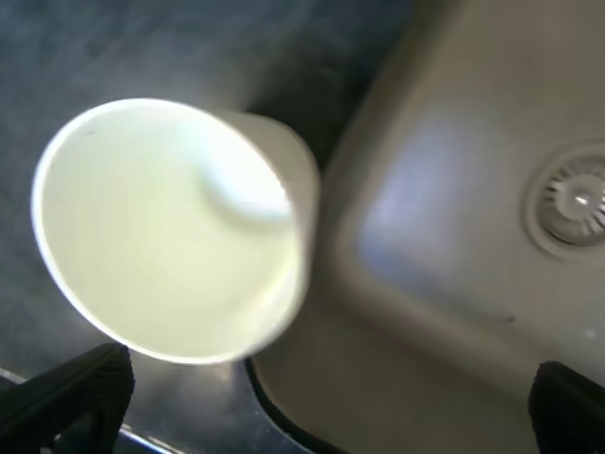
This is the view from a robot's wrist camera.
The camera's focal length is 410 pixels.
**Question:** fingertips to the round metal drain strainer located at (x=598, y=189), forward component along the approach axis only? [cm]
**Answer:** Approximately 9 centimeters.

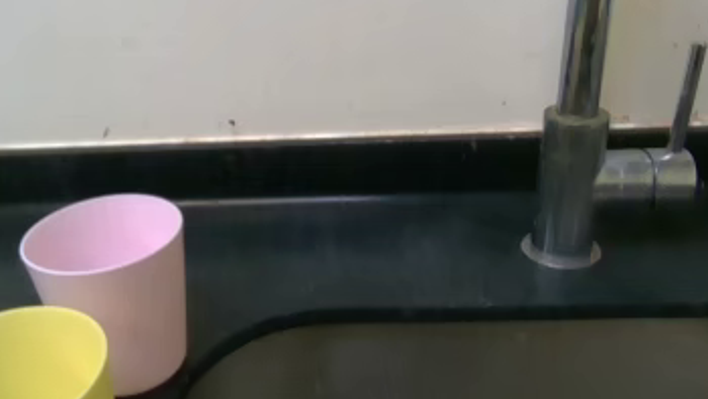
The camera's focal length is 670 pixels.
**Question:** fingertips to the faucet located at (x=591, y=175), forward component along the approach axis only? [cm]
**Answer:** Approximately 28 centimeters.

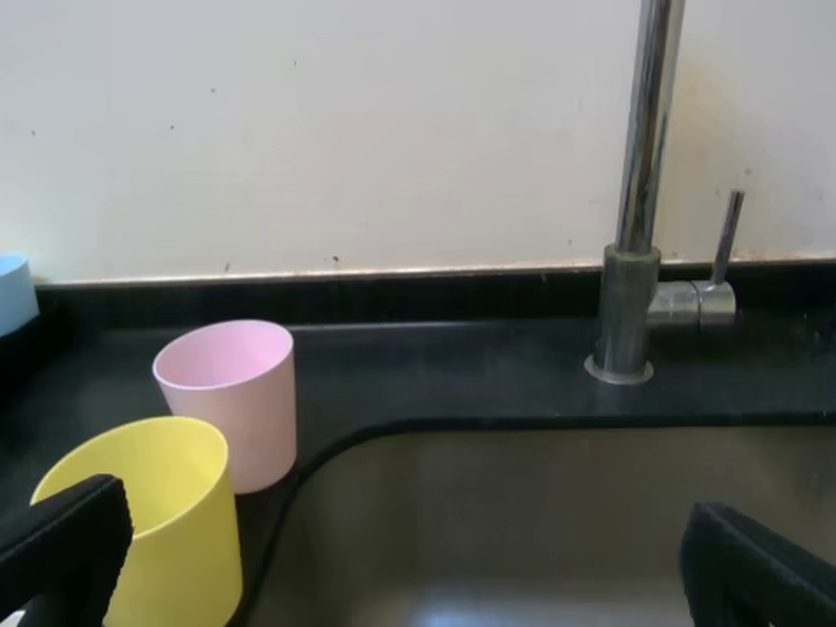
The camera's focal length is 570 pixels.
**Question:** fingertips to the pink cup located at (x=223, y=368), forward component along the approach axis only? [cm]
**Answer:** Approximately 21 centimeters.

